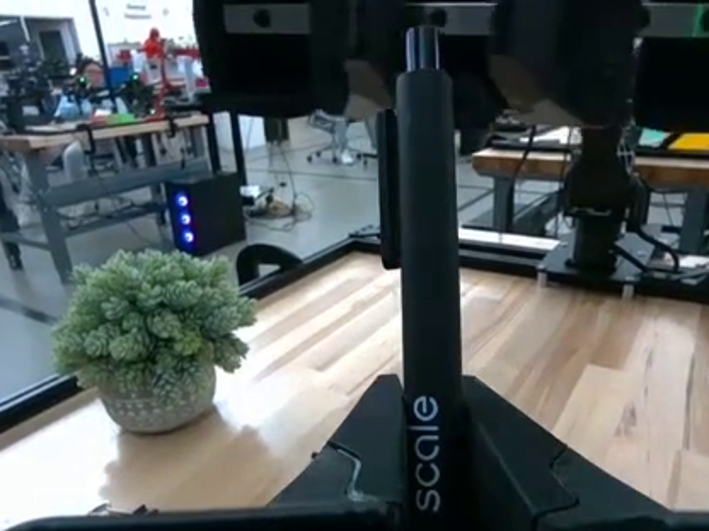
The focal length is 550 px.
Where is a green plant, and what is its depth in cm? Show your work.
Pixel: (157, 314)
Edge pixels: (70, 308), (240, 340)
Apparent span = sqrt((240 - 70)^2 + (340 - 308)^2) = 173 px
Real span: about 12.9 cm
Depth = focal length * real span / apparent span = 550 * 12.9 / 173 = 41.0 cm
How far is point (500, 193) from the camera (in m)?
1.81
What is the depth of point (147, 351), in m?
0.40
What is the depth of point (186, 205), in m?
3.49
